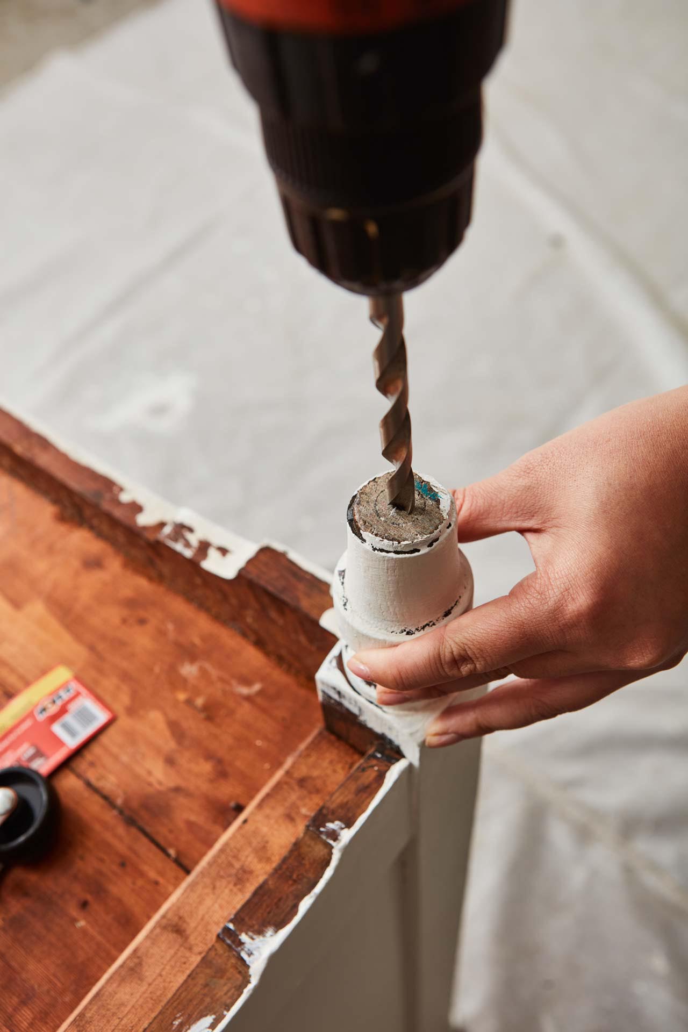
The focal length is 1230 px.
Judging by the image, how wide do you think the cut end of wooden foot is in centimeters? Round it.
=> The true width of the cut end of wooden foot is 3 cm.
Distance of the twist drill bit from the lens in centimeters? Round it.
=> The camera sees the twist drill bit at a depth of 40 cm.
